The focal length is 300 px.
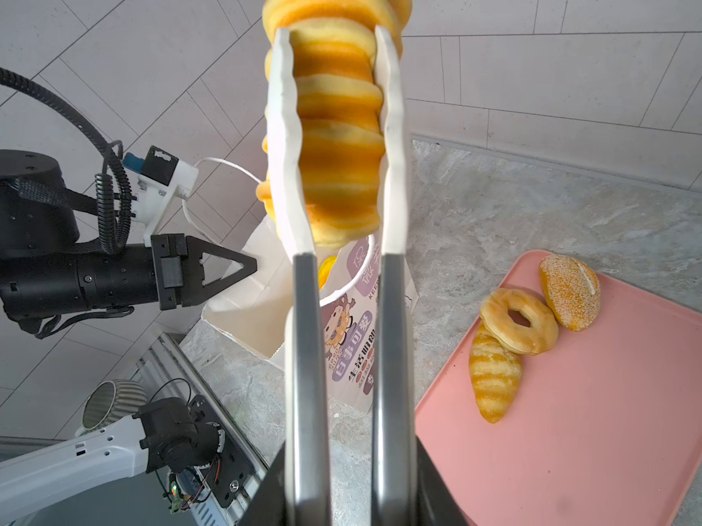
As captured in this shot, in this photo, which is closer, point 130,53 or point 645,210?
point 645,210

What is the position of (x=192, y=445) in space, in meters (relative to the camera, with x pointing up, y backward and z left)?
(-0.265, -0.440, 0.245)

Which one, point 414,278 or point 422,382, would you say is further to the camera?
point 414,278

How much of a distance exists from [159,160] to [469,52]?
53.7 cm

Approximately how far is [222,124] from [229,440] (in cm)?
59.8

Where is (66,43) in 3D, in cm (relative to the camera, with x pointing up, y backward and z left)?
(30.8, -46.9, 42.5)

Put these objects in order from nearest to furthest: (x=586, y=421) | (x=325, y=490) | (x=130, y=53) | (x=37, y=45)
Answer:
(x=325, y=490)
(x=586, y=421)
(x=37, y=45)
(x=130, y=53)

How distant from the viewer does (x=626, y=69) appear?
43.7cm

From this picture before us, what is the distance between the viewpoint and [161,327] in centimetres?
71.6

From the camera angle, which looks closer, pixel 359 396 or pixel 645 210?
pixel 359 396

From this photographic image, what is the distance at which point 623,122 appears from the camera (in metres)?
0.480

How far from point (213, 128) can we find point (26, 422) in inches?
26.64

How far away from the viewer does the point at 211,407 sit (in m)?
0.561

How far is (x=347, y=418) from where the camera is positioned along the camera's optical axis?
18.43 inches

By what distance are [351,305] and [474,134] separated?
0.520 metres

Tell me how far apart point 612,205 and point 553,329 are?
0.250 metres

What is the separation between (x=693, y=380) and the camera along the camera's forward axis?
0.350 metres

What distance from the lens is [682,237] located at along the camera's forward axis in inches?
17.20

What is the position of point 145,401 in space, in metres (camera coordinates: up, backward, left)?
(-0.273, -0.604, 0.431)

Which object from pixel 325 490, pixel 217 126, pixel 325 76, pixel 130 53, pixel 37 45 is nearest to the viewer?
pixel 325 490

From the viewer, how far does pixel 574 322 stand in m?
0.399

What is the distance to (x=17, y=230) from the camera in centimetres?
23.0

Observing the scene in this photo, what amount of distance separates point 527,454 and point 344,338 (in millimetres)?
277
